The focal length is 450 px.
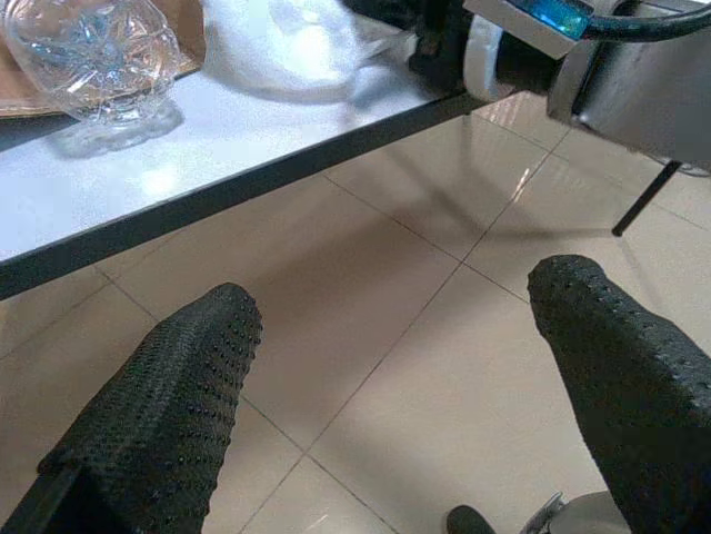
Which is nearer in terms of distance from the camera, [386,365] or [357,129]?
[357,129]

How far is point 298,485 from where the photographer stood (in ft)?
2.479

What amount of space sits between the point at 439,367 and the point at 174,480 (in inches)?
33.45

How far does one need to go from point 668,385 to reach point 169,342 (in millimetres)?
73

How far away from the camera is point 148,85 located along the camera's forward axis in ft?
0.581

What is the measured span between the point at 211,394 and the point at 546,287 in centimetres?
6.8

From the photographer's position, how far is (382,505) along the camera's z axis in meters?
0.750

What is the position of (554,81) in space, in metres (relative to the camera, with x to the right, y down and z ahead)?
(0.077, -0.074, 0.178)

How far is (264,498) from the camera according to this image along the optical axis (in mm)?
742

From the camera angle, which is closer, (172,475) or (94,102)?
(172,475)

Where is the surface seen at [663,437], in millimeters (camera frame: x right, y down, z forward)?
(41, 22, 61)

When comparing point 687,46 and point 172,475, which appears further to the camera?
point 687,46

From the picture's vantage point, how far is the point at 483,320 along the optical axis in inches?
37.14

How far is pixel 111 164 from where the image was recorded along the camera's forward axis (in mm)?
167

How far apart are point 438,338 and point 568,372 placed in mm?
840

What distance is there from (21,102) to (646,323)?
0.648 feet

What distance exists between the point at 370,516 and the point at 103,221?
730 mm

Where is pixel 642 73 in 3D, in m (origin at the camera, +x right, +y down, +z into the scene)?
(0.102, -0.070, 0.162)

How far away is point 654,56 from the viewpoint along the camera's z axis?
156 millimetres

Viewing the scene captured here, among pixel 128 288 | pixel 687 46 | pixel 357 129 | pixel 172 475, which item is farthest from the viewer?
pixel 128 288

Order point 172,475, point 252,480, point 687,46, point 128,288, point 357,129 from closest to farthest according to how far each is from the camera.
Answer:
point 172,475
point 687,46
point 357,129
point 252,480
point 128,288

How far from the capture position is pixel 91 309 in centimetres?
90.8

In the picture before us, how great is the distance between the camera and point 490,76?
0.186 m
